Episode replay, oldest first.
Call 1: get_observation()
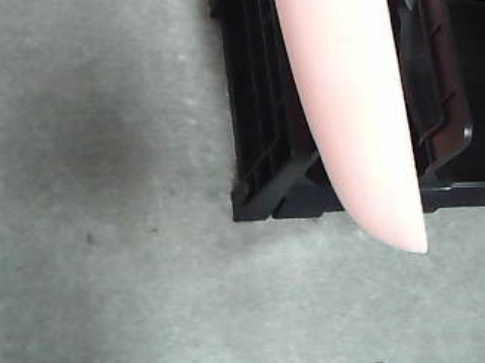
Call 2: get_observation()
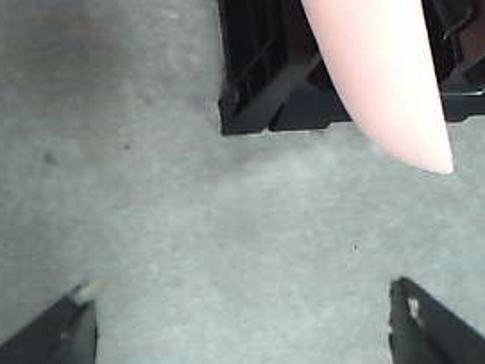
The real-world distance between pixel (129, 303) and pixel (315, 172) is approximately 8.7 centimeters.
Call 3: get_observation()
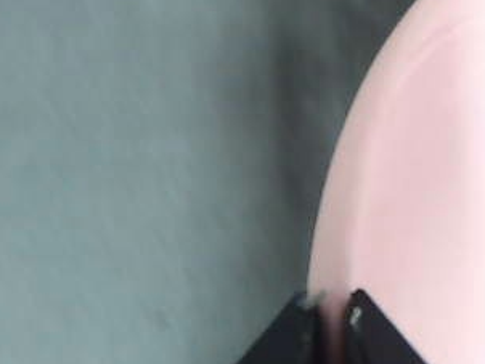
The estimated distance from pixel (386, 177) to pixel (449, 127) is 2.4 centimeters.
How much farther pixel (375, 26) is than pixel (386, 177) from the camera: 29.4 centimeters.
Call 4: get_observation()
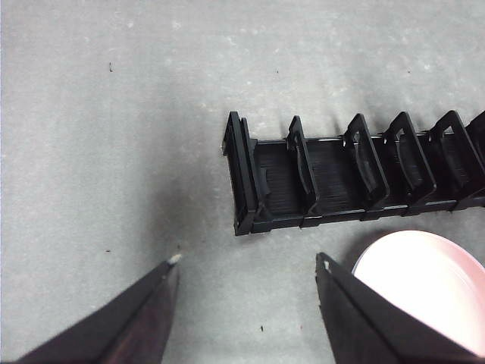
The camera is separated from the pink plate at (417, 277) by 42.0 centimeters.
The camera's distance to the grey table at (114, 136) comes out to 42.7 centimeters.
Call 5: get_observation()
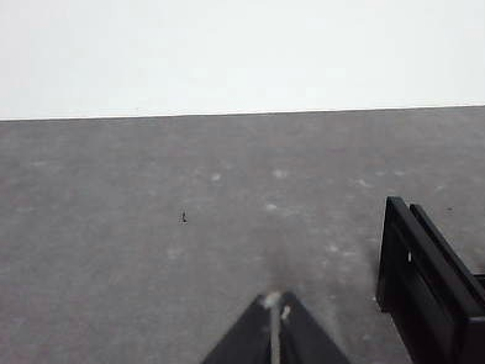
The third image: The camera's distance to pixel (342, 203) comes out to 11.5 centimeters.
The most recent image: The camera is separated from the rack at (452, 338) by 25.2 centimeters.
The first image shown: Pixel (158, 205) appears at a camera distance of 30.2 centimeters.
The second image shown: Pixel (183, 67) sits 31.4 centimeters from the camera.
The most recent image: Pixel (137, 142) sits 66.0 centimeters from the camera.
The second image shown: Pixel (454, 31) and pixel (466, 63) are 1.6 centimeters apart.
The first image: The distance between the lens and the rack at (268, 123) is 27.2 centimeters.
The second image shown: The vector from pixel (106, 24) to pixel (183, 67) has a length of 3.4 centimeters.
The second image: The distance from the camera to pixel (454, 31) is 29.3 centimeters.
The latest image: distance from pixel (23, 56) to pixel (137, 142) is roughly 18.9 centimeters
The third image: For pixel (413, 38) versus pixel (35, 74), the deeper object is pixel (35, 74).
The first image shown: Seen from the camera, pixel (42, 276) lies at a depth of 27.8 centimeters.
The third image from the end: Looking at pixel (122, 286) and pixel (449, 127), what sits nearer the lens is pixel (449, 127).
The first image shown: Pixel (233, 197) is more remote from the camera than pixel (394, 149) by 12.8 centimeters.
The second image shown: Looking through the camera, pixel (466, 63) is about 28.4 centimeters away.
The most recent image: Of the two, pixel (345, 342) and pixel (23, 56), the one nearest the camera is pixel (345, 342).
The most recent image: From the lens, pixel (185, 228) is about 47.0 centimeters away.
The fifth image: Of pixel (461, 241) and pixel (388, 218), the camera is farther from pixel (461, 241).
